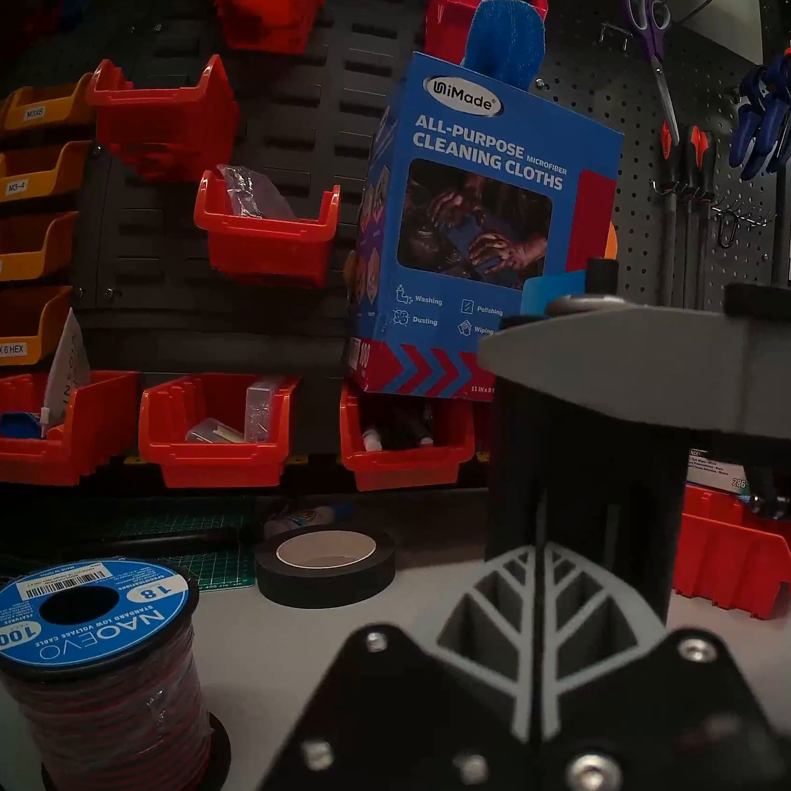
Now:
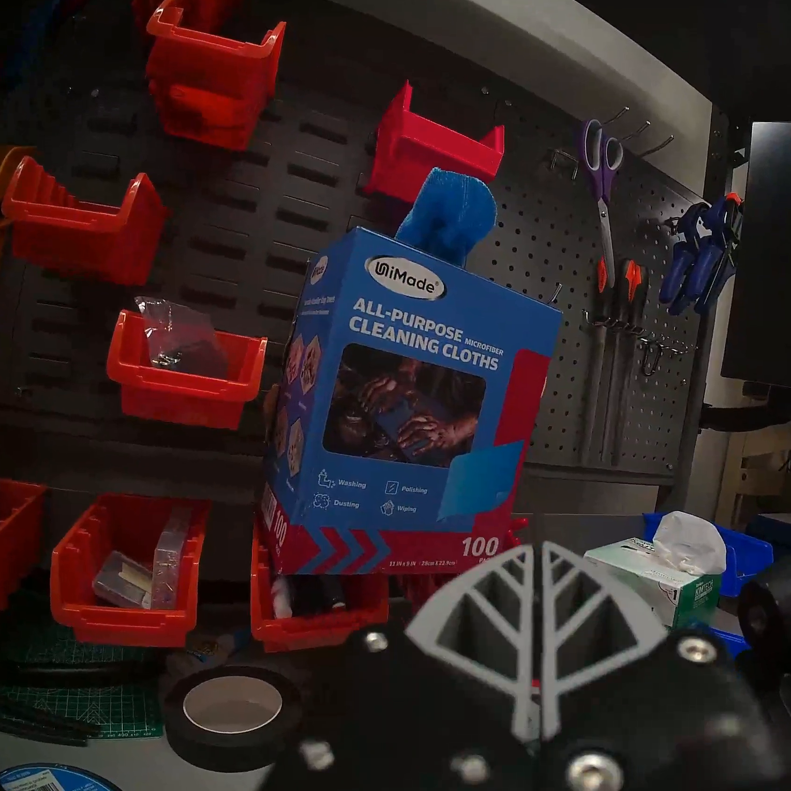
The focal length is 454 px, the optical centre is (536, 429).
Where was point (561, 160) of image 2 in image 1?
[609, 33]
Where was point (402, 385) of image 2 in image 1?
[468, 201]
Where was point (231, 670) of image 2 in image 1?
[326, 527]
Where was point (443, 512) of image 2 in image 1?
hidden
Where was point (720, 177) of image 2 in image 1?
[778, 50]
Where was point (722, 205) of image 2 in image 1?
[781, 61]
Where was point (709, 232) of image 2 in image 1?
[772, 88]
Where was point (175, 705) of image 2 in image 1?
[267, 552]
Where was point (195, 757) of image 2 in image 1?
[283, 597]
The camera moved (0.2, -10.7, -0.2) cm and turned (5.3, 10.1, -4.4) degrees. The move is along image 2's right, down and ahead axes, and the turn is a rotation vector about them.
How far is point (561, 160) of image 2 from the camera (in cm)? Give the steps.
Same point in image 1: (609, 33)
Lens distortion: too large to triangulate
Estimated depth ≈ 60.7 cm
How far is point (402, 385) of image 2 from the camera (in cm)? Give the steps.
Same point in image 1: (468, 201)
Lens distortion: too large to triangulate
Estimated depth ≈ 31.5 cm
